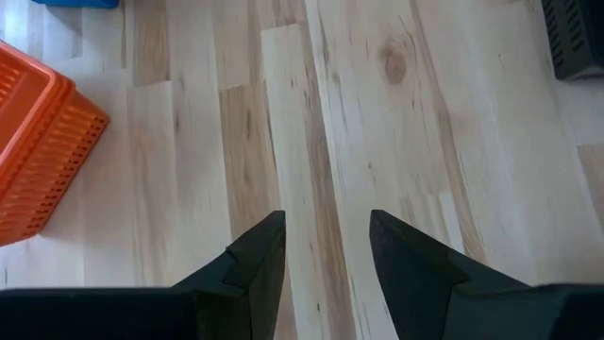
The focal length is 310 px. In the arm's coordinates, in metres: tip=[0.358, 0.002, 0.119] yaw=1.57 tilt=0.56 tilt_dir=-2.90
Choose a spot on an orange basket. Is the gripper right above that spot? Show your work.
Orange basket: at (39, 150)
Spot straight below the gripper: (343, 230)
Error right in the image ≈ -0.227 m
Error up in the image ≈ 0.059 m
Image right, in the arm's axes = (cos(yaw), sin(yaw)) = (cos(1.57), sin(1.57)) = (0.001, 1.000)
Image up, in the arm's axes = (-sin(yaw), cos(yaw)) = (-1.000, 0.001)
Move = error right × image right + error up × image up = -0.227 × (0.001, 1.000) + 0.059 × (-1.000, 0.001) = (-0.059, -0.227) m
New position = tip + move = (0.358, 0.002) + (-0.059, -0.227) = (0.299, -0.225) m
Distance to move = √((-0.059)² + (-0.227)²) = 0.235 m
Lined up (within 0.02 m)? 0.235 ≥ 0.02, so no
